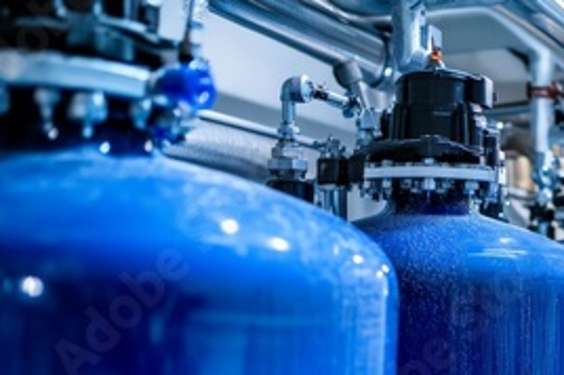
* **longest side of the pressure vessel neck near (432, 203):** 0.23 m.
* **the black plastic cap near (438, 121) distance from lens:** 4.04 m.
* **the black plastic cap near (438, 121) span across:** 0.35 m.
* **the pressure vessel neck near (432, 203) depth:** 4.14 m.
